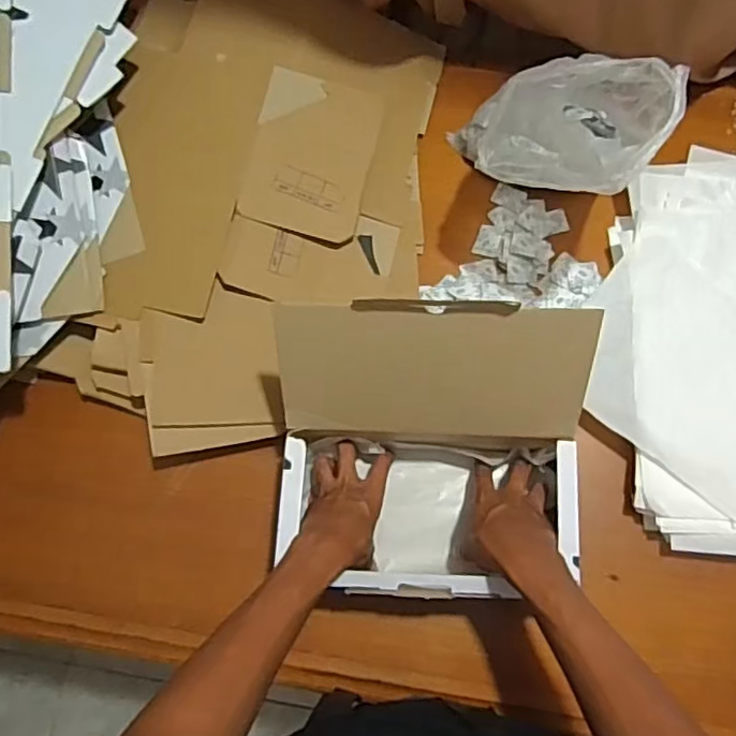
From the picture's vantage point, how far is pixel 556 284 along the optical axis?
76.1 cm

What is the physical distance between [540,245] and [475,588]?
0.401 m

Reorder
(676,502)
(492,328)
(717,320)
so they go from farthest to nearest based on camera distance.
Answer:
(717,320) > (676,502) > (492,328)

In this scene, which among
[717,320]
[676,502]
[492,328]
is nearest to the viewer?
[492,328]

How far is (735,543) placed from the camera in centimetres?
65.0

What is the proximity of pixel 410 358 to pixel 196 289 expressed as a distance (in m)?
0.266

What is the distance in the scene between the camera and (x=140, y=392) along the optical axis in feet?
2.297

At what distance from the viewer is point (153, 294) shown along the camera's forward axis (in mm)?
708

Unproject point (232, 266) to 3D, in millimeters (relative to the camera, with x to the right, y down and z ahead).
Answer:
(-148, -111, 714)

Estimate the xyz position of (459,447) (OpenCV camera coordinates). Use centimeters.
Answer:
(9.7, 8.4, 68.9)

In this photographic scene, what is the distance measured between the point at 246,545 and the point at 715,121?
755mm

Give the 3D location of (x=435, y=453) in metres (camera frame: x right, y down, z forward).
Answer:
(0.072, 0.092, 0.704)

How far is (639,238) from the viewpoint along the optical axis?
2.386 ft

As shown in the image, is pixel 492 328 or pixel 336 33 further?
pixel 336 33

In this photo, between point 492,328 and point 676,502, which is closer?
point 492,328

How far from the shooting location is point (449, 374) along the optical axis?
59.0 centimetres

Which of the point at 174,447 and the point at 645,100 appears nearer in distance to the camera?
the point at 645,100

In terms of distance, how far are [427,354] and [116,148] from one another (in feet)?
1.429

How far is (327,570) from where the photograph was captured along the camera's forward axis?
542 mm

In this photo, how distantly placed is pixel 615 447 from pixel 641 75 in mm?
363

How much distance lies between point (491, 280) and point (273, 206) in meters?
0.265

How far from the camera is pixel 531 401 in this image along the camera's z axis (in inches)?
23.33

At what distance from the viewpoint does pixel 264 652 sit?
1.529 feet
